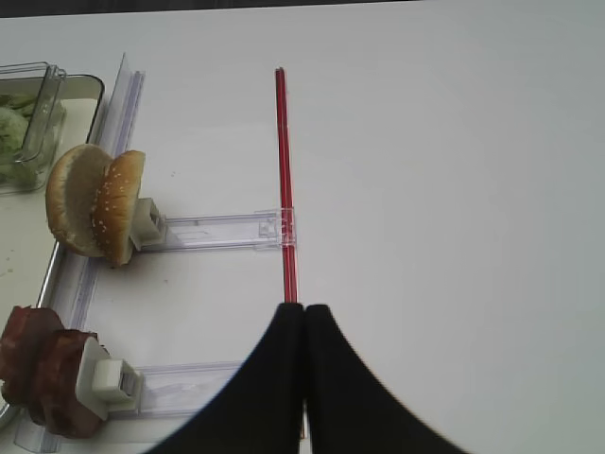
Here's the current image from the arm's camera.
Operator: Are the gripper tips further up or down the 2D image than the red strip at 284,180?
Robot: Down
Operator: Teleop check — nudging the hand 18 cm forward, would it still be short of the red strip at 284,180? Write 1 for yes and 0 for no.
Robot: 1
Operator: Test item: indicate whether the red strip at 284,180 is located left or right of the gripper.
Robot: Left
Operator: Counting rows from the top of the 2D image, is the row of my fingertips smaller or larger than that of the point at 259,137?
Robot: Larger
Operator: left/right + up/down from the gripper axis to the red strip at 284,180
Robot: 1.6 cm to the left, 5.0 cm down
